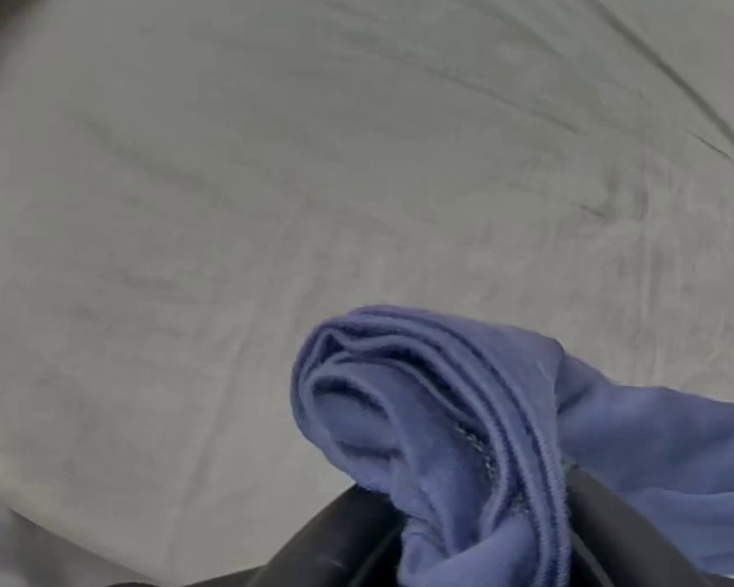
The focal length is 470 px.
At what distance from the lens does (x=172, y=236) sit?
0.735 ft

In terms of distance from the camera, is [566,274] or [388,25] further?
[388,25]

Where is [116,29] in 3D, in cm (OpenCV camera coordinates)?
(-17.2, -15.7, 24.9)

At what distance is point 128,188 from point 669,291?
331 millimetres

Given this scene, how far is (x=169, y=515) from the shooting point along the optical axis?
190 millimetres

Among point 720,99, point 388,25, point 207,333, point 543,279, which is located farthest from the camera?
point 720,99

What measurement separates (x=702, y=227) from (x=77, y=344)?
406mm

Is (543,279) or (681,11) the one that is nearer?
(543,279)

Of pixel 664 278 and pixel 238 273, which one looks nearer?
pixel 238 273

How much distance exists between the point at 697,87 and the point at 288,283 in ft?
1.35

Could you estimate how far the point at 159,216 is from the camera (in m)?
0.23

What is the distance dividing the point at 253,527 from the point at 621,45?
44.4 cm

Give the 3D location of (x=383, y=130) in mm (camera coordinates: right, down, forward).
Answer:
(7, -93, 260)

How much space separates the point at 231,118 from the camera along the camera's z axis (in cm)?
24.6

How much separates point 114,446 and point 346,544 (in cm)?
16.5

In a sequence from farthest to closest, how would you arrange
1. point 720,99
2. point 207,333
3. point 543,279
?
point 720,99 > point 543,279 > point 207,333

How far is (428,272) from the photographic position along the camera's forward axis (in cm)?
24.1

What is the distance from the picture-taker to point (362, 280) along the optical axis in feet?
0.77

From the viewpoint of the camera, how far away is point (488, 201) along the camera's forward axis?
0.26 m

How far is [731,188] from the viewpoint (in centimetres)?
31.0

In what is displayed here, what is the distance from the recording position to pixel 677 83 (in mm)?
333

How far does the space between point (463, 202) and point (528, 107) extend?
96 millimetres

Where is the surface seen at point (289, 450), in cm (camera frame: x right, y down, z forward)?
(-3.7, 7.1, 20.7)
